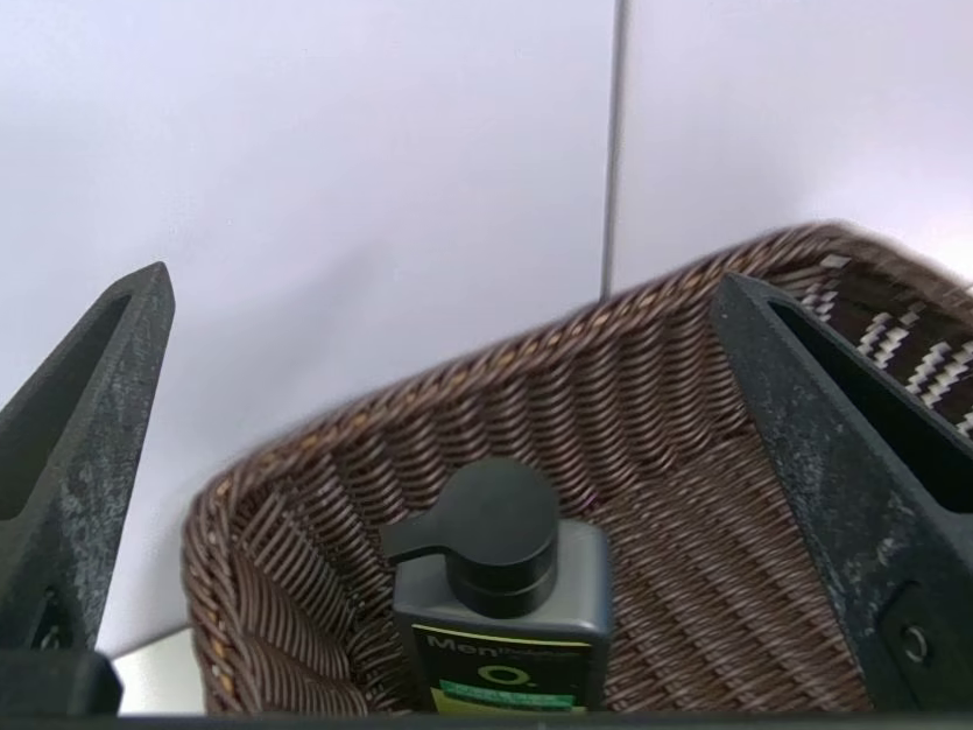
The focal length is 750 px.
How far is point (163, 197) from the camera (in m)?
0.207
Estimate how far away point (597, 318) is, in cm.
29.5
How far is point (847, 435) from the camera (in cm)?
8.7
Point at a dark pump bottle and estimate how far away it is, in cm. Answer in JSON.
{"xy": [502, 589], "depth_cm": 19.7}
